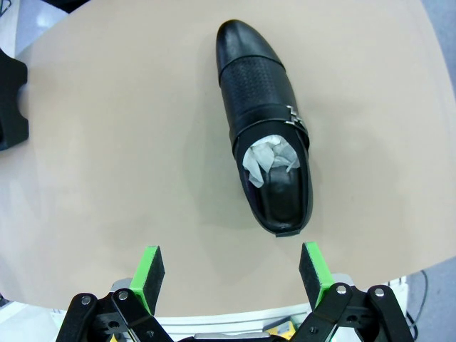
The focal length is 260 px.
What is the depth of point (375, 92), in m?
0.301
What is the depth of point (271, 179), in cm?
25.2
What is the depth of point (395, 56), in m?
0.286
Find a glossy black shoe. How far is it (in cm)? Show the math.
Pixel: (257, 92)
Edge pixels: (230, 133), (300, 119)
Span in pixels = √((300 − 230)² + (133 − 119)²) = 71 px
True span ≈ 7.6 cm
Depth = focal length × true span ÷ span in pixels = 260 × 7.6 ÷ 71 = 27.8 cm
